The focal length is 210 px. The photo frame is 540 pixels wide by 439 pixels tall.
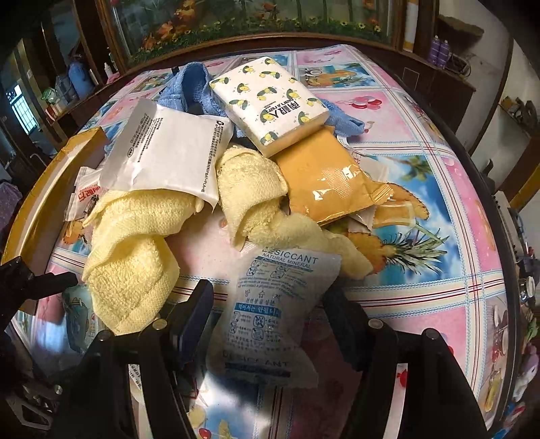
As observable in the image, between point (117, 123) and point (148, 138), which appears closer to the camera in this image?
point (148, 138)

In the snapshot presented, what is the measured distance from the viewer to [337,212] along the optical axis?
122mm

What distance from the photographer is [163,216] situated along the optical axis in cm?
11.4

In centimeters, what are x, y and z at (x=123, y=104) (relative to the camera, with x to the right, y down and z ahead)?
(-35.8, -31.0, 35.5)

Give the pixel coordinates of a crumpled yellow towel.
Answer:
[135,257]

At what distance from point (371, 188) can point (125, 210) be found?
152mm

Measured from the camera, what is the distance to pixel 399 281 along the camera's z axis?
117 mm

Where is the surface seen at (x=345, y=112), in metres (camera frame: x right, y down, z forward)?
(0.097, -0.145, 0.217)

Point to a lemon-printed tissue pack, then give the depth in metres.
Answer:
(270, 101), 0.116 metres

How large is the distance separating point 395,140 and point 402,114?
64mm

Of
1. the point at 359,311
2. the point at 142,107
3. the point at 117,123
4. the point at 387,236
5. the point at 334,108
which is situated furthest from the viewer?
the point at 117,123

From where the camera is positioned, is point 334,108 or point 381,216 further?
point 334,108

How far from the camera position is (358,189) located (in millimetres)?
118

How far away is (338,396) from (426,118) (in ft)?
1.030

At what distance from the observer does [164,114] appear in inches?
4.51

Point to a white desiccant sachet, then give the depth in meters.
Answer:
(270,304), 0.097 meters

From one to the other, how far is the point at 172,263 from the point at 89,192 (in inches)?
5.24

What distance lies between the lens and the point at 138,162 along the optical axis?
0.101 meters

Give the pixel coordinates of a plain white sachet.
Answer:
(165,152)

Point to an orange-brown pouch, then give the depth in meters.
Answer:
(321, 179), 0.124 meters

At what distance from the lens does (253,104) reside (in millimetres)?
116

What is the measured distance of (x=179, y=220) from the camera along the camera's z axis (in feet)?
0.396
